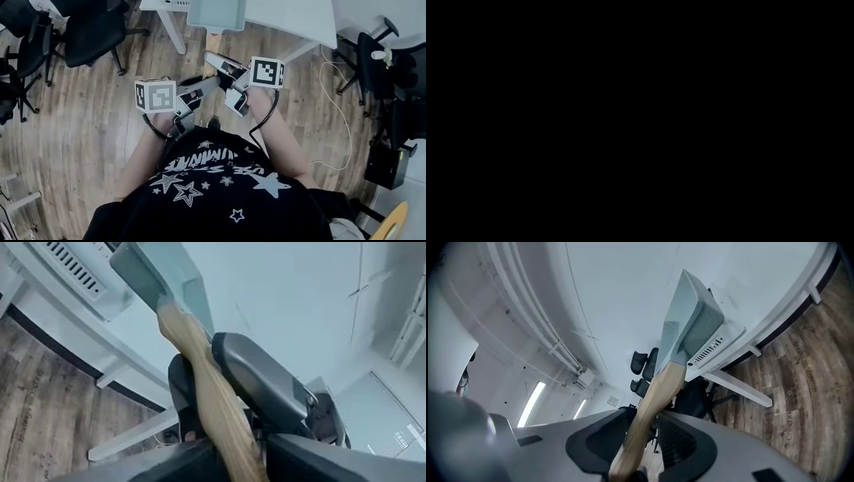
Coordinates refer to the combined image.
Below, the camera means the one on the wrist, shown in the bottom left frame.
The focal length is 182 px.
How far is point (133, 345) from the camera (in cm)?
39.0
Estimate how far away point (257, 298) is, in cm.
119.6
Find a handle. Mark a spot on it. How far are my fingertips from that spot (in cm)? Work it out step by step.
Where the fingertips would meet: at (250, 434), depth ≈ 11.0 cm
Handle: at (218, 417), depth ≈ 9.7 cm
Forward = object depth − fingertip depth = 9.7 − 11.0 = -1.3 cm
Right of the fingertips ≈ -1.9 cm
Down from the fingertips ≈ -1.7 cm
Total distance = √(forward² + right² + down²) = √((-1.3)² + (-1.9)² + (-1.7)²) = 2.9 cm
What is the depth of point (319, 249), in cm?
110.6
